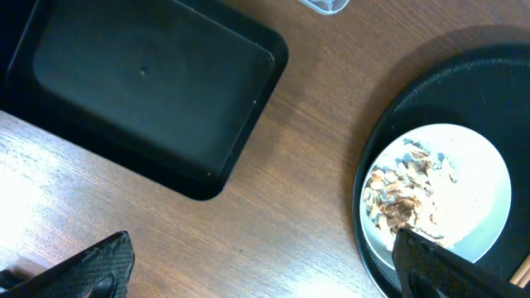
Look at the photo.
Q1. i need the depth for the black tray at (x=142, y=77)
(a) 11.5 in
(b) 6.9 in
A1. a

Q2. How far to the side of the end effector does the black tray at (x=142, y=77) lie?
(a) left by 5.3 in
(b) right by 5.3 in
A2. a

Q3. How far should the end effector advance along its axis to be level with the bowl at (x=450, y=141)?
(a) 4.6 in
(b) 8.8 in
(c) 2.4 in
A3. b

Q4. Need to know: does aligning with the bowl at (x=450, y=141) require a leftward move of the jaws?
(a) Yes
(b) No
A4. b

